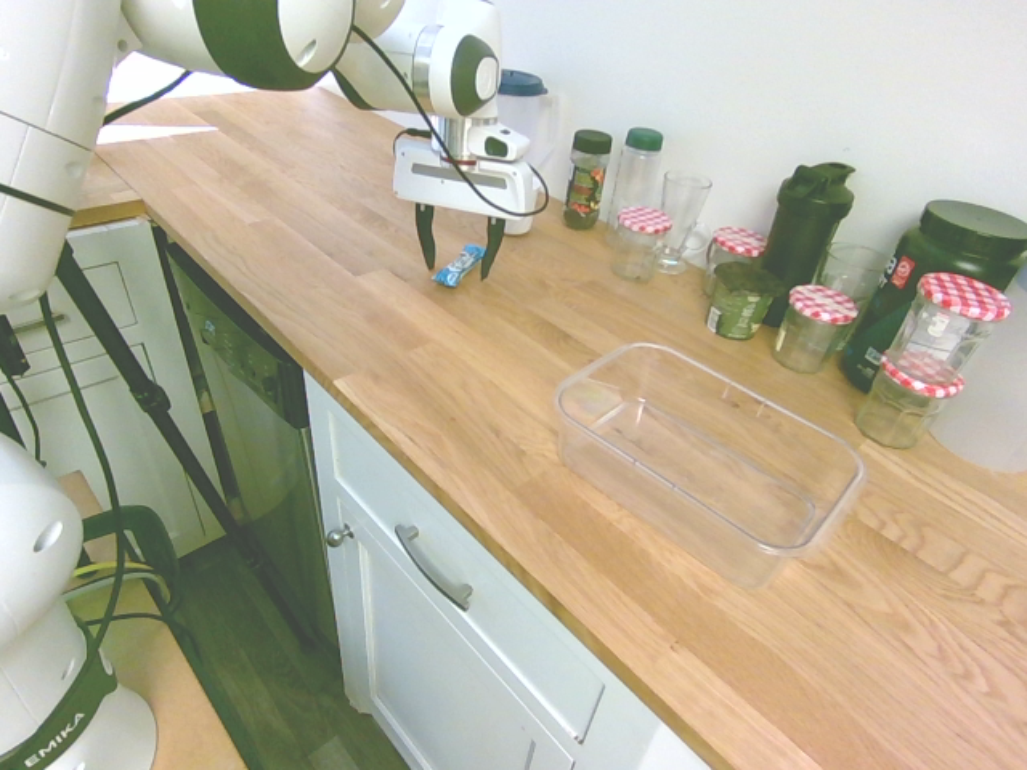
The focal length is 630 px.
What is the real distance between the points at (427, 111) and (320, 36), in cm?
39.7
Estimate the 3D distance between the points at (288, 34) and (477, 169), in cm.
51.5
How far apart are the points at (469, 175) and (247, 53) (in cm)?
52.7
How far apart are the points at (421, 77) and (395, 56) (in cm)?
3.6
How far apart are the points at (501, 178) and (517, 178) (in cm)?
2.7
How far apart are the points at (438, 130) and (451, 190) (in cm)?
8.1
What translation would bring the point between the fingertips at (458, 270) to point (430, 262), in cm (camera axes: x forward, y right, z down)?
-0.2, -4.0, -1.2
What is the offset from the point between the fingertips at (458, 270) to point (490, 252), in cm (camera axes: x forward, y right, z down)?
-4.4, 4.9, -1.7
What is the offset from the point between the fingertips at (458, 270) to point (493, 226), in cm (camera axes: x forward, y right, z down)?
-6.3, 5.5, -4.9
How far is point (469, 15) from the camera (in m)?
0.712
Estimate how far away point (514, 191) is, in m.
0.825
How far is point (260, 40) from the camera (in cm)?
32.4
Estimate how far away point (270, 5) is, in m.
0.315
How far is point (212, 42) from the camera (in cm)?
33.0
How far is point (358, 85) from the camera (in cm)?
70.9
